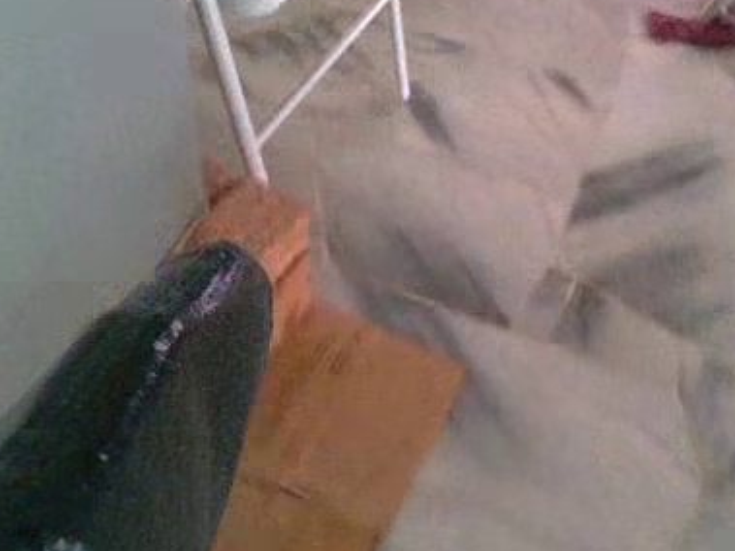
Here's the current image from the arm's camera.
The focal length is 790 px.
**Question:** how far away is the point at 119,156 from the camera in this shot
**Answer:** Depth: 61.6 centimetres.

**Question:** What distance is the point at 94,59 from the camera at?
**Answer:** It's about 54.0 centimetres away.

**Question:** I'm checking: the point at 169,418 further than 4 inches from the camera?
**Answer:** no

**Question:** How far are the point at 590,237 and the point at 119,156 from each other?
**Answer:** About 74.9 centimetres.

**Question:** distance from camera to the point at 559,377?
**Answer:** 99.9 centimetres, roughly.

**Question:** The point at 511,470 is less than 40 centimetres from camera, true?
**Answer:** no

